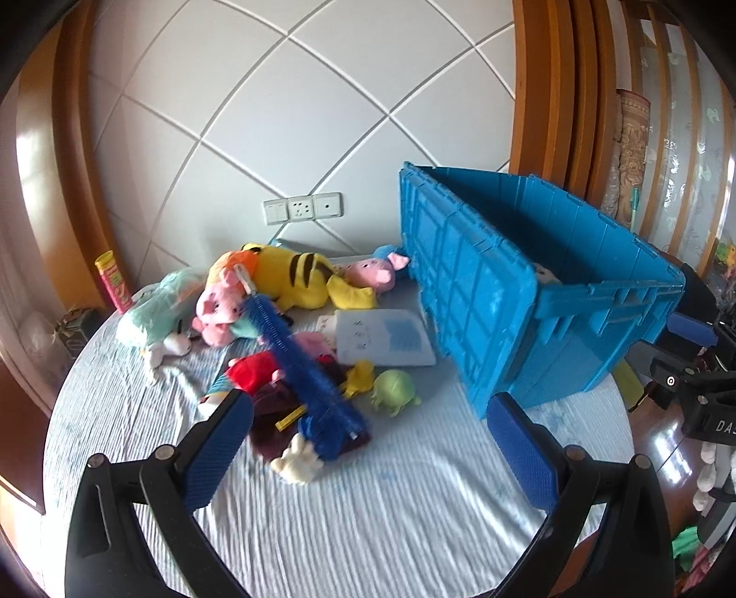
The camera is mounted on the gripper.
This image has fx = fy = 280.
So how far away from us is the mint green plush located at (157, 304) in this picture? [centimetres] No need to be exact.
50
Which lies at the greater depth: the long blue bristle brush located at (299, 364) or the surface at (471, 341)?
long blue bristle brush located at (299, 364)
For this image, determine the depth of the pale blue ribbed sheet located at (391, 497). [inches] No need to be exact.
14
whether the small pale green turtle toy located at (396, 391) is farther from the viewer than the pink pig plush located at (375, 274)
no
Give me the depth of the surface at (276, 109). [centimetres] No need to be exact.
66
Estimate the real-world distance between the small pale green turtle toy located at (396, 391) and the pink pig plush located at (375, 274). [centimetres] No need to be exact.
32
